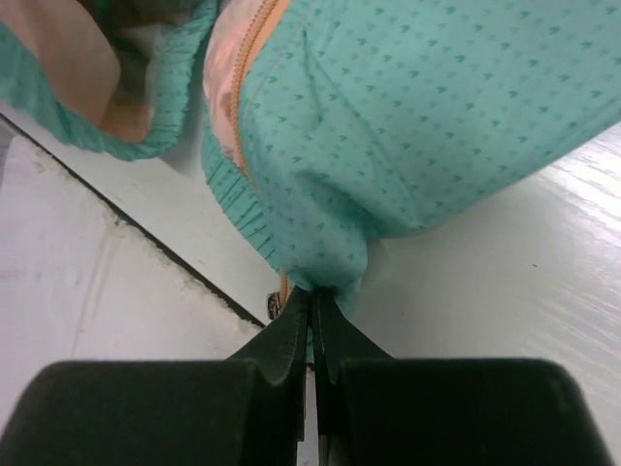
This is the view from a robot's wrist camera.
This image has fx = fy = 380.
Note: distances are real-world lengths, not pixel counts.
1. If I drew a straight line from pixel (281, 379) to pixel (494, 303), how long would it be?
Going straight from pixel (281, 379) to pixel (494, 303) covers 112 mm.
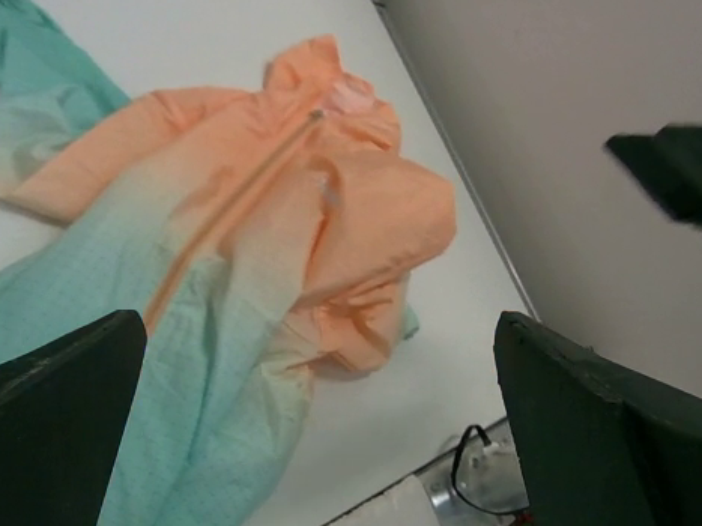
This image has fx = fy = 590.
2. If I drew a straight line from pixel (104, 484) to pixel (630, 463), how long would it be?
Going straight from pixel (104, 484) to pixel (630, 463) covers 103 mm.
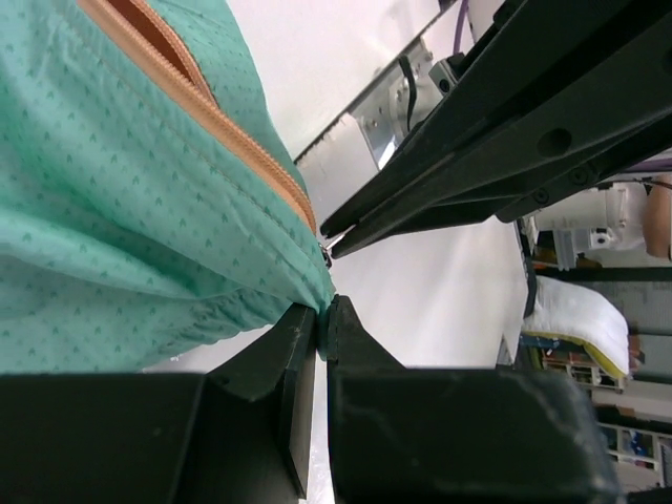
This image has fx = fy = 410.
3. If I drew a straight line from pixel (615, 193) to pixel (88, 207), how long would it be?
Going straight from pixel (615, 193) to pixel (88, 207) covers 999 mm.
